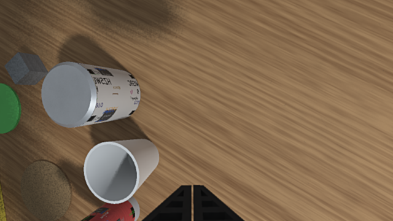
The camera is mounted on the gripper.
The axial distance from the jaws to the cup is 0.238 metres.
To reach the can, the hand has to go left.
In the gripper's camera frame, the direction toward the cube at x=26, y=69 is up.
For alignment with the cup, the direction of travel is left.
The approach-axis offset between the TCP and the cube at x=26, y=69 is 0.295 metres.
